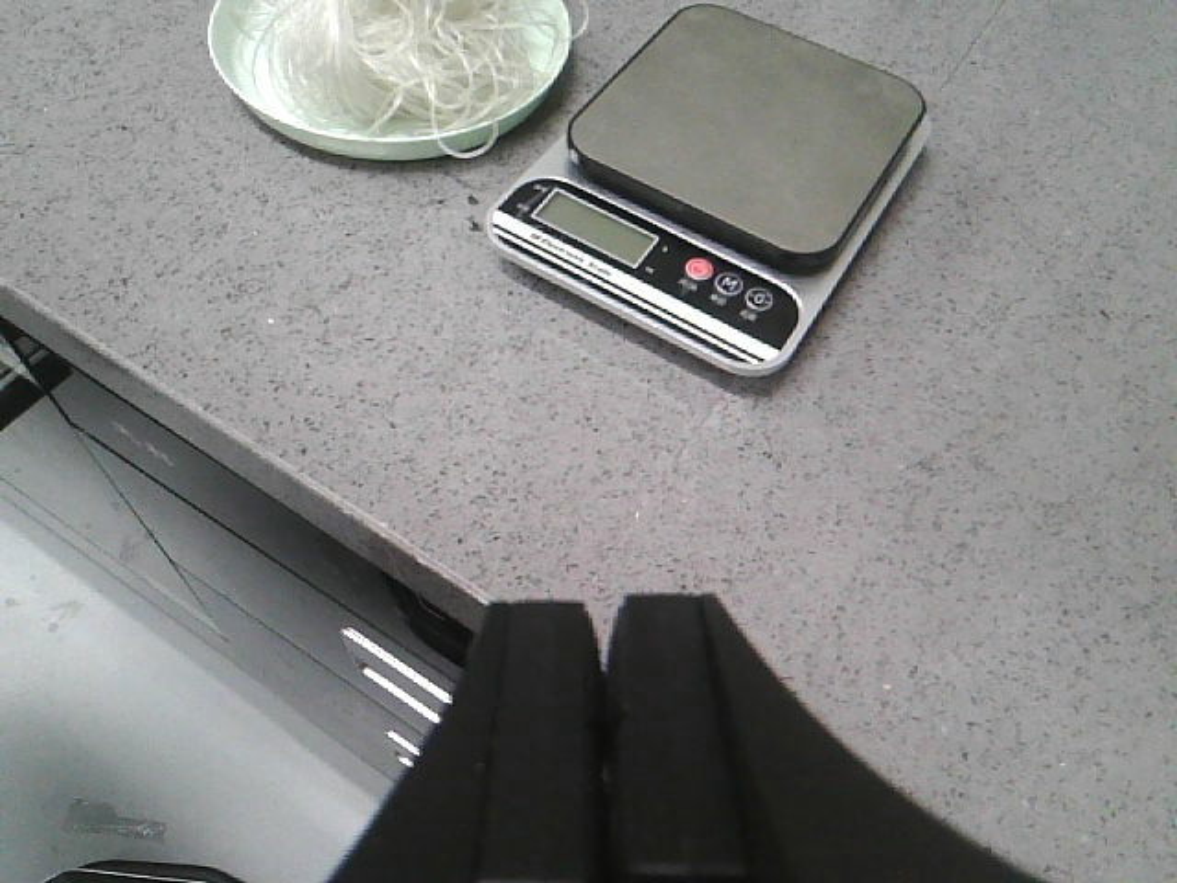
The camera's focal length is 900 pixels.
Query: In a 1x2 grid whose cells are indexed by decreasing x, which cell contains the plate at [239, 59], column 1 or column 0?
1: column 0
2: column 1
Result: 2
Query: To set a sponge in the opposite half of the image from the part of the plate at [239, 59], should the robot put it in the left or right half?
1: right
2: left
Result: 1
